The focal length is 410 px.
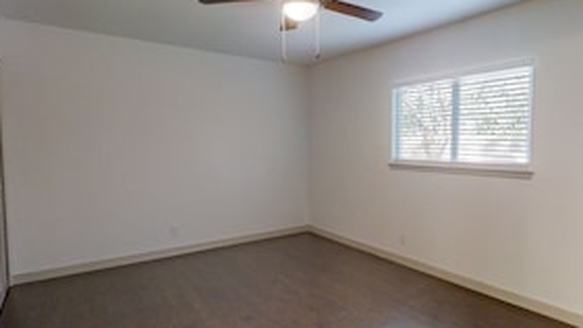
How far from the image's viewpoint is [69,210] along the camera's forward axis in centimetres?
423

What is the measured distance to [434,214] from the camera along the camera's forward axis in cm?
376

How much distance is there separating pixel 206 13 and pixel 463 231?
2.88 m

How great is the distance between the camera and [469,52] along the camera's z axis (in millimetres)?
3325

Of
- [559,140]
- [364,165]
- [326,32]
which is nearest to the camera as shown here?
[559,140]

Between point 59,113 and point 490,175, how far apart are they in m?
3.96

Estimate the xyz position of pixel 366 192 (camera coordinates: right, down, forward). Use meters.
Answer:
(0.94, 0.33, 4.65)

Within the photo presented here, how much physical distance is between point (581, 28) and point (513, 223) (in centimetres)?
150

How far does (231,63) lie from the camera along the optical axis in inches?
197

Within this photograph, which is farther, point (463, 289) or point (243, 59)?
point (243, 59)

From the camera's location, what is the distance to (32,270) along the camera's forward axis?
409 cm

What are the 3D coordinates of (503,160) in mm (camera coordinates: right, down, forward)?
(1769, -22, 3114)

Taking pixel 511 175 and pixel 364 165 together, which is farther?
pixel 364 165

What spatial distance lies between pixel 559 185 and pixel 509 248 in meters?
0.65

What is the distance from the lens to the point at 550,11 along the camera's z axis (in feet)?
8.84

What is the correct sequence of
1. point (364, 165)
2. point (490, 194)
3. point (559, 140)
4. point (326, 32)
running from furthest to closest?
point (364, 165) → point (326, 32) → point (490, 194) → point (559, 140)

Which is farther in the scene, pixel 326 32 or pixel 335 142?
pixel 335 142

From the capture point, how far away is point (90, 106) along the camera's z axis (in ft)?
14.0

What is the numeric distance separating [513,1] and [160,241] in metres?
4.16

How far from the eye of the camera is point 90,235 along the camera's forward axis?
4342 millimetres

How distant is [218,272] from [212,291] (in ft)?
1.59

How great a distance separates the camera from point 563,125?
2.65 m

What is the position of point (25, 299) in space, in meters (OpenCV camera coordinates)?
(-2.12, 1.13, 3.67)
